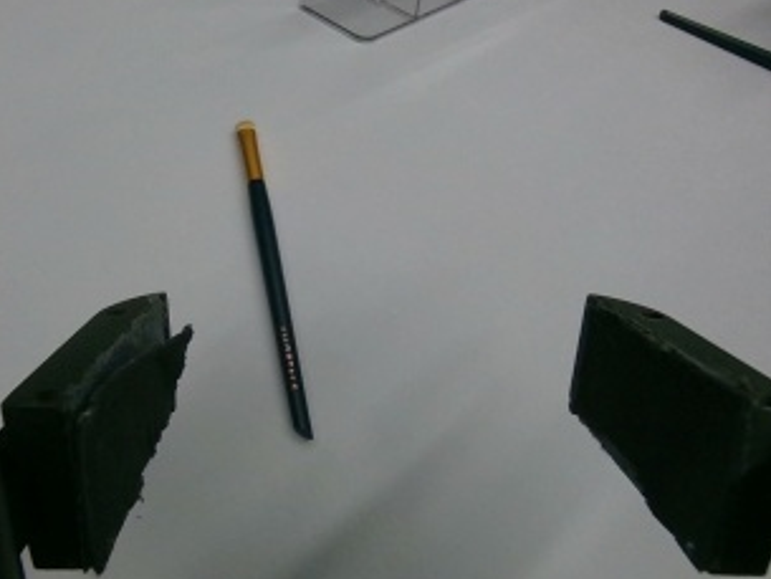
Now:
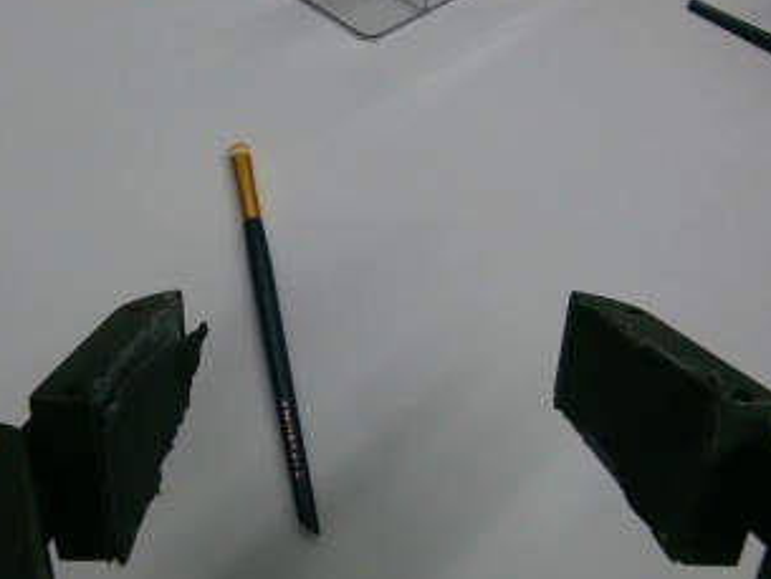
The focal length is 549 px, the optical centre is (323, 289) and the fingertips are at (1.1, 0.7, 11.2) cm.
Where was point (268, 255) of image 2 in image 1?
[270, 216]
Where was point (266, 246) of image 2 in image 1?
[268, 208]
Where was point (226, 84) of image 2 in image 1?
[233, 76]
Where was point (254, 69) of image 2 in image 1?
[259, 64]
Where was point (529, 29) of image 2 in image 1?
[513, 34]
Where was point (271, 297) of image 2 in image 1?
[276, 260]
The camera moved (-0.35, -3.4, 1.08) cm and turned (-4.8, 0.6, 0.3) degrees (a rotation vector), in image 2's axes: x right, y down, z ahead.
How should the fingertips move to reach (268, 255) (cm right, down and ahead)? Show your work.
Same point in image 1: (270, 216)
Lens distortion: small
With the camera's turn undone = (270, 216) rotated by (4.8, -0.6, -0.3) degrees = (263, 169)
Disparity in y = 169 - 255 = -86 px
Pixels from centre = 169 - 289 = -120 px
Depth = (focal length * move down - pixels from centre * move ahead) / disparity = (549 * (-3.4) - (-120) * 1.08) / (-86) = (-1866.6 - (-129.6)) / (-86) = -1737 / (-86) = 20.2 cm
Right of the camera = (x - centre x) * depth / focal length = (268 - 323) * 20.2 / 549 = -2.0 cm
Down from the camera = (y - centre y) * depth / focal length = (255 - 289) * 20.2 / 549 = -1.3 cm
From the fingertips = (right, down, depth) - fingertips = (-2.0, -1.3, 20.2) - (1.1, 0.7, 11.2) = (-3.1, -2.0, 9.0) cm
Between the fingers? no
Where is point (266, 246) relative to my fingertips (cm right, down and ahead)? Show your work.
Same point in image 1: (268, 208)
Lens distortion: small
With the camera's turn undone = (268, 208) rotated by (4.8, -0.6, -0.3) degrees = (261, 160)
Disparity in y = 160 - 246 = -86 px
Pixels from centre = 160 - 289 = -129 px
Depth = (focal length * move down - pixels from centre * move ahead) / disparity = (549 * (-3.4) - (-129) * 1.08) / (-86) = (-1866.6 - (-139.32)) / (-86) = -1727.28 / (-86) = 20.1 cm
Right of the camera = (x - centre x) * depth / focal length = (266 - 323) * 20.1 / 549 = -2.1 cm
Down from the camera = (y - centre y) * depth / focal length = (246 - 289) * 20.1 / 549 = -1.6 cm
From the fingertips = (right, down, depth) - fingertips = (-2.1, -1.6, 20.1) - (1.1, 0.7, 11.2) = (-3.2, -2.3, 8.9) cm
Between the fingers? no
